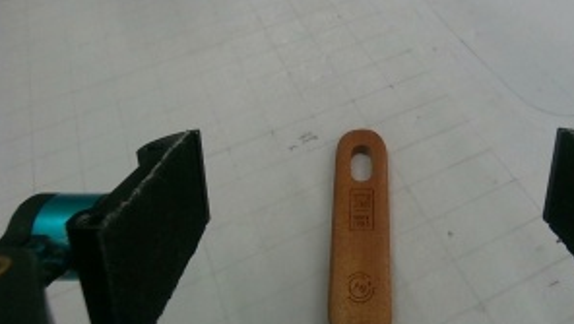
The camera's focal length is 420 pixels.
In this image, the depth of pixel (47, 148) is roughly 23.7 cm.
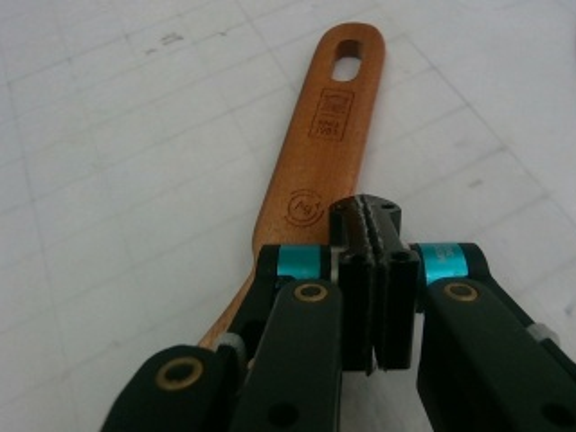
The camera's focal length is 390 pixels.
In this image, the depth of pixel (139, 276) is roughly 11.8 cm.
